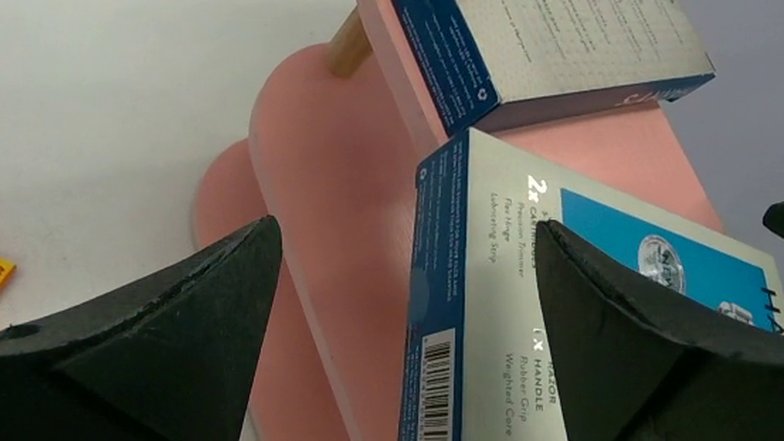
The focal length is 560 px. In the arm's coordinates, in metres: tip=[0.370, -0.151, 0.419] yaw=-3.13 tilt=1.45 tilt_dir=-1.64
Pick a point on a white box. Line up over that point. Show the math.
White box: at (482, 434)
Going straight down, the gripper lands at: (394, 237)
Gap right in the picture ≈ 0.030 m
Gap up in the picture ≈ -0.047 m
Picture right, in the arm's axes = (cos(yaw), sin(yaw)) = (cos(-3.13), sin(-3.13)) = (-1.000, -0.012)
Picture up, in the arm's axes = (-sin(yaw), cos(yaw)) = (0.012, -1.000)
Move = gap right × picture right + gap up × picture up = 0.030 × (-1.000, -0.012) + (-0.047) × (0.012, -1.000) = (-0.031, 0.047) m
Goal = tip + move = (0.370, -0.151) + (-0.031, 0.047) = (0.339, -0.104) m
Distance to move = √((-0.031)² + 0.047²) = 0.056 m
Lined up to begin with (within 0.02 m)? 0.056 ≥ 0.02, so no
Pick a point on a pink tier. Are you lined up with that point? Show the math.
Pink tier: at (338, 143)
Going straight down, the gripper lands at: (394, 237)
Gap right in the picture ≈ 0.056 m, ignoring height (the point only appears left of the landing spot because of the viewpoint)
Gap up in the picture ≈ 0.157 m
Picture right, in the arm's axes = (cos(yaw), sin(yaw)) = (cos(-3.13), sin(-3.13)) = (-1.000, -0.012)
Picture up, in the arm's axes = (-sin(yaw), cos(yaw)) = (0.012, -1.000)
Move = gap right × picture right + gap up × picture up = 0.056 × (-1.000, -0.012) + 0.157 × (0.012, -1.000) = (-0.054, -0.158) m
Goal = tip + move = (0.370, -0.151) + (-0.054, -0.158) = (0.316, -0.309) m
Distance to move = √((-0.054)² + (-0.158)²) = 0.167 m
Lined up (within 0.02 m)? 0.167 ≥ 0.02, so no
